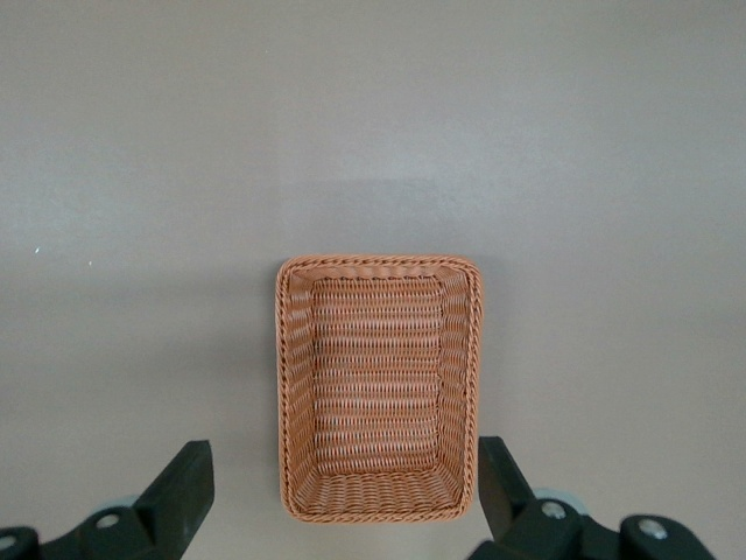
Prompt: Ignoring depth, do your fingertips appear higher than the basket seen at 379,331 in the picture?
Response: no

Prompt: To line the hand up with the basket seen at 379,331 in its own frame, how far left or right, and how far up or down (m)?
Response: 0.019 right and 0.055 down

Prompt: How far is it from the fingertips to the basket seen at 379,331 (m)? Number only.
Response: 0.427

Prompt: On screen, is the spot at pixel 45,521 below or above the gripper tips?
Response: below

